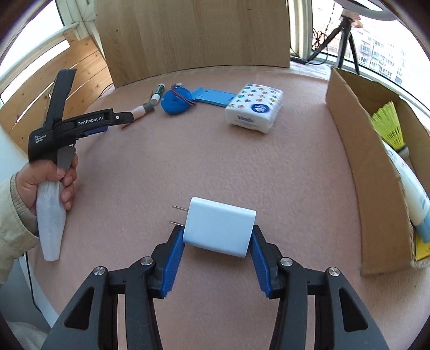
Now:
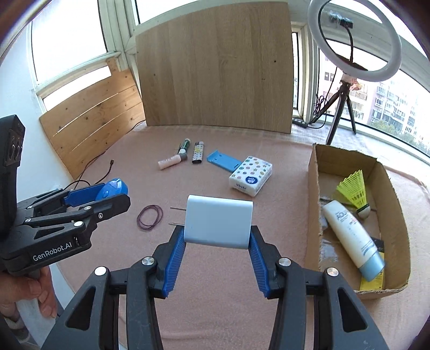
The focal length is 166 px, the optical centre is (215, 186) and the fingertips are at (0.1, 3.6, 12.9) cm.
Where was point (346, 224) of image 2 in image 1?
[399, 166]
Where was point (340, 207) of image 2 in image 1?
[385, 144]
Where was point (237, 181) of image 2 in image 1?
[238, 112]
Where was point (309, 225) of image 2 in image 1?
[354, 169]
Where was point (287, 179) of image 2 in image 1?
[304, 113]
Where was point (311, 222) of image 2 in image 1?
[359, 164]
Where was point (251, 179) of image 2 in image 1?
[259, 108]
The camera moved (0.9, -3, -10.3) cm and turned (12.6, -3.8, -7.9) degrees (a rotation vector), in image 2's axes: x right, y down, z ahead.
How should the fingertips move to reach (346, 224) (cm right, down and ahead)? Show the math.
In image 1: (399, 166)
Lens distortion: too large to triangulate
Depth ≈ 17.8 cm
Right of the camera ≈ 18.8 cm
Down from the camera ≈ 5.4 cm
From the fingertips = (right, down, depth) − fingertips = (18.8, 5.4, 17.8) − (0.1, 3.6, 12.9) = (18.7, 1.8, 4.9) cm
If I closed now, would that point be between the fingertips? no
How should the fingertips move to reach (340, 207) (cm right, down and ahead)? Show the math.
In image 1: (385, 144)
Lens distortion: too large to triangulate
Depth ≈ 20.2 cm
Right of the camera ≈ 19.3 cm
Down from the camera ≈ 3.3 cm
From the fingertips = (right, down, depth) − fingertips = (19.3, 3.3, 20.2) − (0.1, 3.6, 12.9) = (19.2, -0.3, 7.3) cm
If I closed now, would that point be between the fingertips? no
